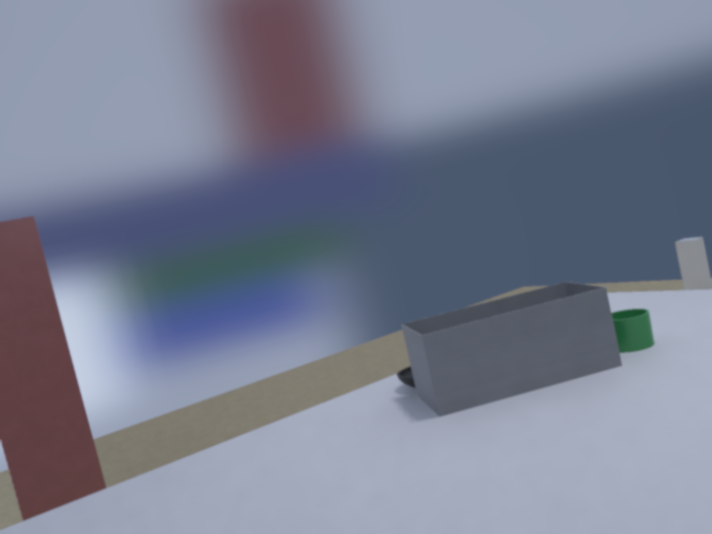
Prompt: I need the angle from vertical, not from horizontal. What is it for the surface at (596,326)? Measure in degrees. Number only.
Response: 0

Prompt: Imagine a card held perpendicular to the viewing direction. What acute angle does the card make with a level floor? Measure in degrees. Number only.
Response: 86

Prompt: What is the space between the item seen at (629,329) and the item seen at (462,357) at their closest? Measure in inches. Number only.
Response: 1

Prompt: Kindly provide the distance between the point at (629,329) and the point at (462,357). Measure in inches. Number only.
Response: 12

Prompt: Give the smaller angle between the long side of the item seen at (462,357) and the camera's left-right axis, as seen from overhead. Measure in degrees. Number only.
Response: 9

